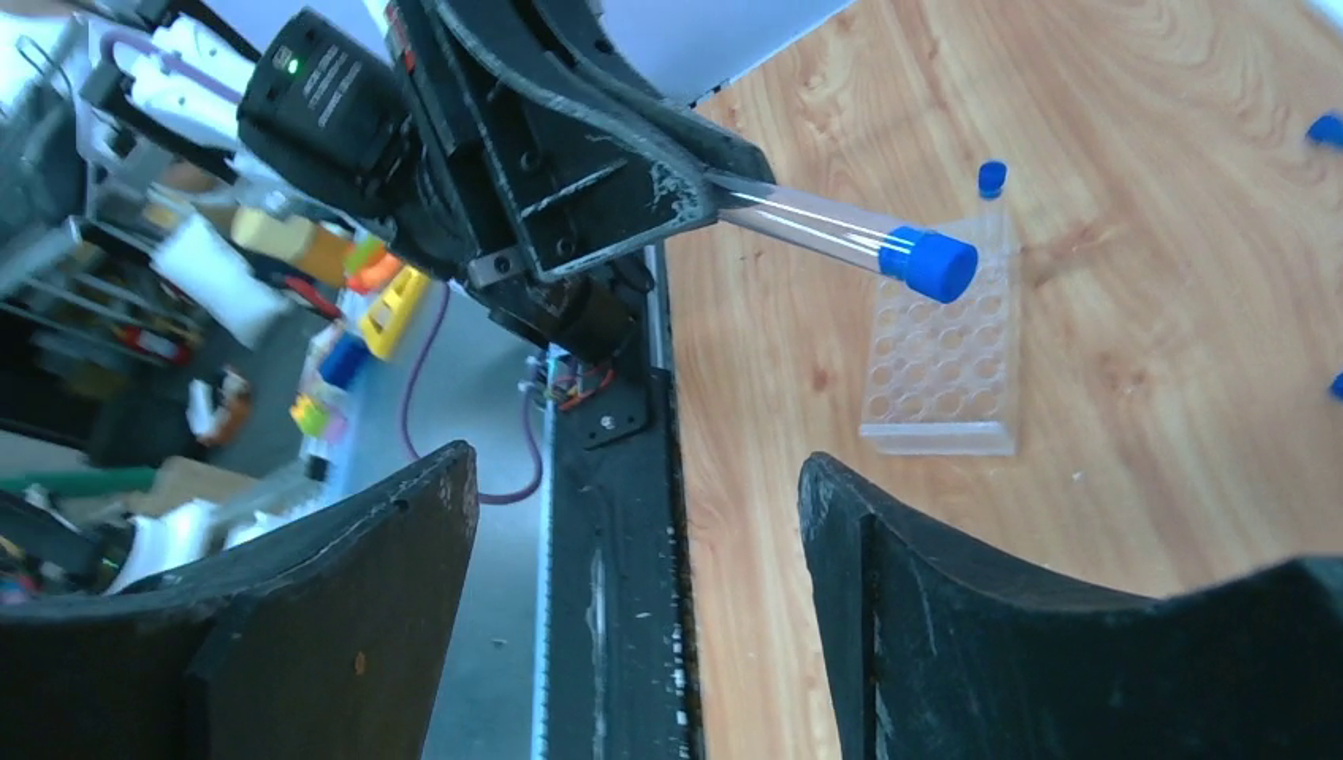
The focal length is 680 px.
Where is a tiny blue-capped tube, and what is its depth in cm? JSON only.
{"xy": [897, 249], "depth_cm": 13.9}
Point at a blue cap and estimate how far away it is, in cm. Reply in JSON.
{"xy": [995, 170], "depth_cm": 43.3}
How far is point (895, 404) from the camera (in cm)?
38.1
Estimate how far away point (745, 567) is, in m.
0.432
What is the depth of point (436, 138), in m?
0.227
